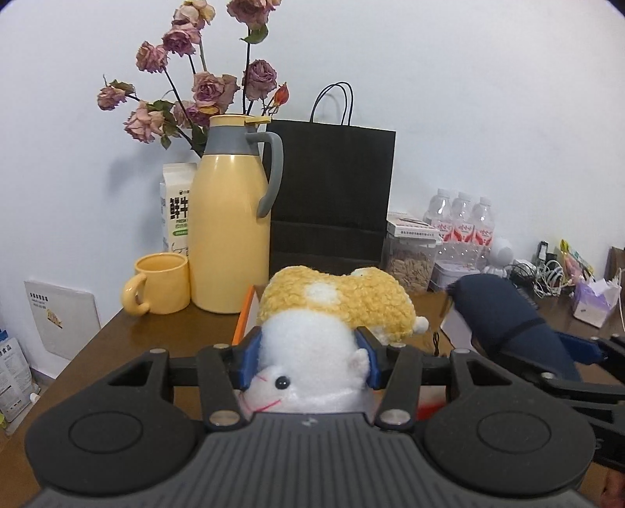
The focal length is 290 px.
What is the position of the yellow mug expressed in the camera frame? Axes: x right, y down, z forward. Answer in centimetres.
-23.6, 4.4, 41.4
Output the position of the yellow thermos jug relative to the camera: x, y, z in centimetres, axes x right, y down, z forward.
-11.9, -3.9, 42.0
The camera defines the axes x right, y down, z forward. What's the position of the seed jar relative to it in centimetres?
20.4, 0.1, 57.5
